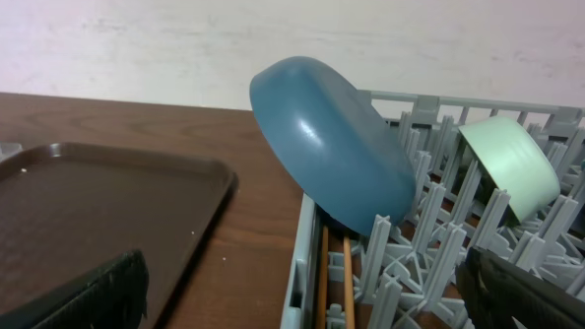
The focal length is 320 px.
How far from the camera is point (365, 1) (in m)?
0.493

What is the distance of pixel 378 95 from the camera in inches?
16.97

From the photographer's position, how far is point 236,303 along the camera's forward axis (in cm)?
27.1

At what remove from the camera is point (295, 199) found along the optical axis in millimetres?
392

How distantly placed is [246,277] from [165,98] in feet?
1.460

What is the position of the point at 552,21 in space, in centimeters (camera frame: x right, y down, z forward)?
(40.1, -22.1, 47.7)

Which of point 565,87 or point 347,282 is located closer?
point 347,282

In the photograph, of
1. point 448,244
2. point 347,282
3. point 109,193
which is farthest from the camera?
point 109,193

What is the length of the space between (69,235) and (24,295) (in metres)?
0.069

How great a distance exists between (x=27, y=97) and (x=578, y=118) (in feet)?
3.071

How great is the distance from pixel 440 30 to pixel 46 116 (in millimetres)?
685

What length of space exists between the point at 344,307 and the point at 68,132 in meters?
0.506

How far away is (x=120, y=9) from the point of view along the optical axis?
54.1 centimetres

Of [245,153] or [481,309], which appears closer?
[481,309]

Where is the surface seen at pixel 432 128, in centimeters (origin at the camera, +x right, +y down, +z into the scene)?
(19.6, -5.0, 44.0)

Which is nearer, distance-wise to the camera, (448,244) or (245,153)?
(448,244)

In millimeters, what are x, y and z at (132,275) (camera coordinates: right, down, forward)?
(-43, 30, 87)

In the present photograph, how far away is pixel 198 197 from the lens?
38.8cm

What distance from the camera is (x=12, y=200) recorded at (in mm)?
371

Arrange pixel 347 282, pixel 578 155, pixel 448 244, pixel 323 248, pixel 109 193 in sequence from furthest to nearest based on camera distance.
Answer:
pixel 578 155 → pixel 109 193 → pixel 323 248 → pixel 347 282 → pixel 448 244

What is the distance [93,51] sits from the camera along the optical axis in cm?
58.5

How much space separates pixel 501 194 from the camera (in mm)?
260

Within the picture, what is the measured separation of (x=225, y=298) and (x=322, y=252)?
93 millimetres
